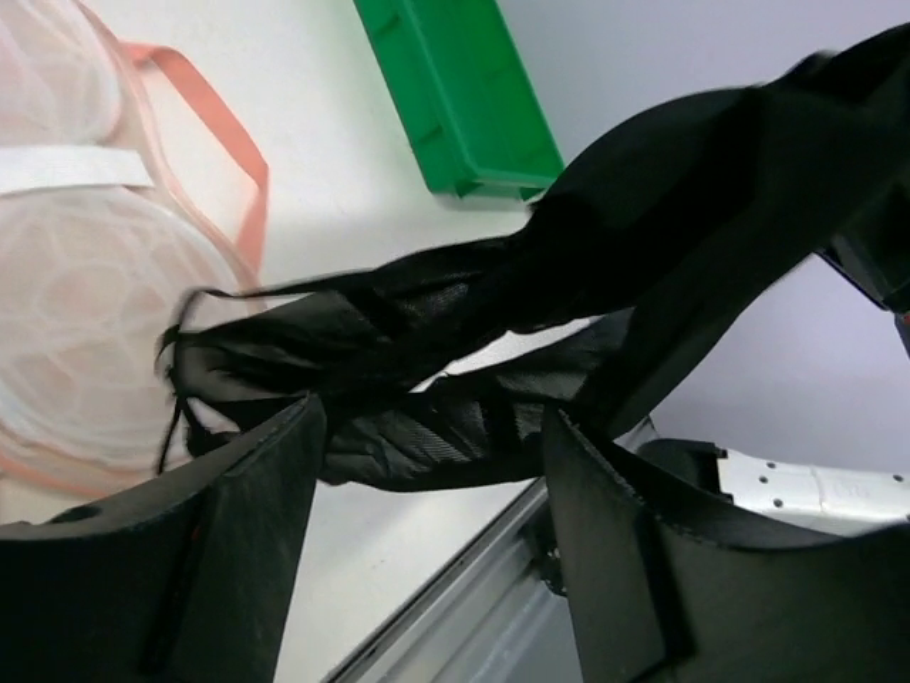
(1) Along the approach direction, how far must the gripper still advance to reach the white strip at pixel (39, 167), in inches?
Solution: 6.6 in
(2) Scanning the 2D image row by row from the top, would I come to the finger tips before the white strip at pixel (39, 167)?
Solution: no
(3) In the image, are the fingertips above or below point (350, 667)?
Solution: above
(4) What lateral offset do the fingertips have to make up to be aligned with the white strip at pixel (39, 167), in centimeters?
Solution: left by 21.1 cm
